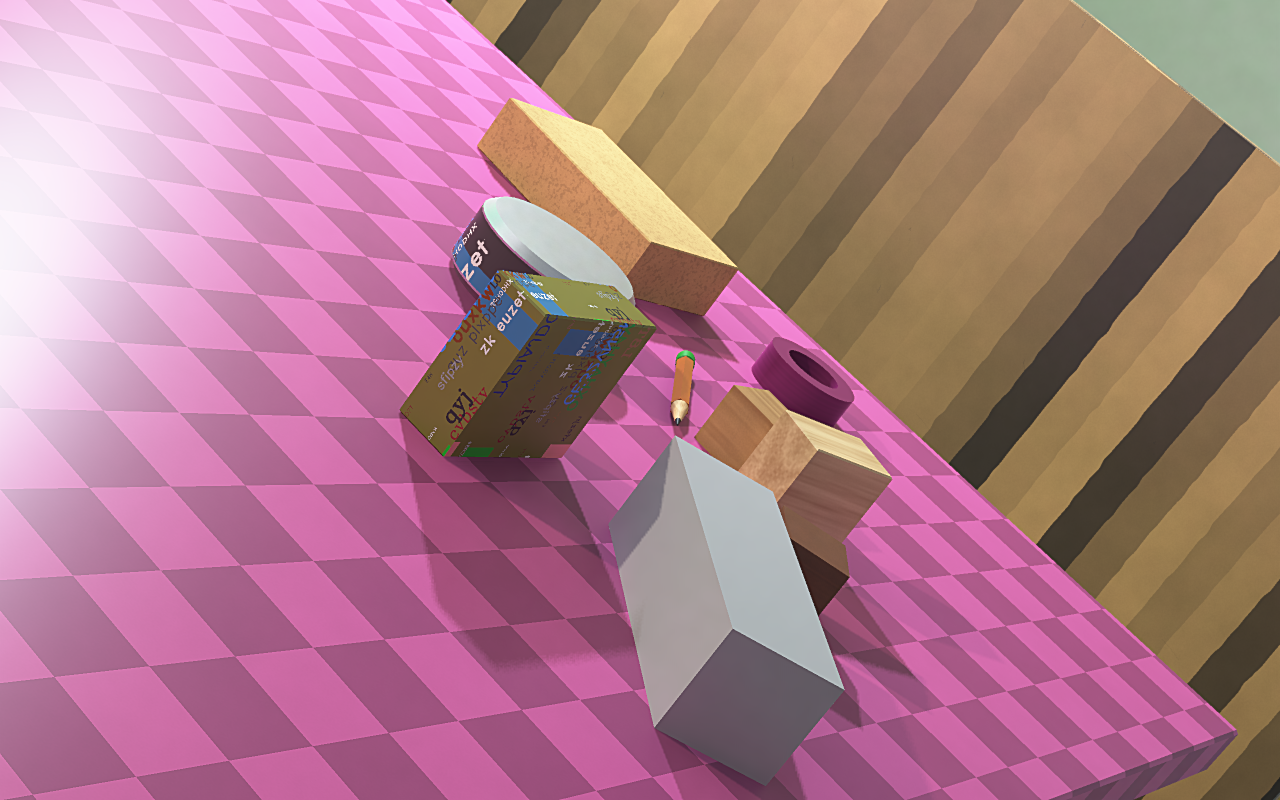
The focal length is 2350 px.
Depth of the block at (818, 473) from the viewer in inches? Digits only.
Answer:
40.8
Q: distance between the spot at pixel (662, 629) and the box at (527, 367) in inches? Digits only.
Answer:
4.6
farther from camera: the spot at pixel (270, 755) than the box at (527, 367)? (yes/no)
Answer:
no
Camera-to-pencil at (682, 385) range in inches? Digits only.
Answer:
44.1
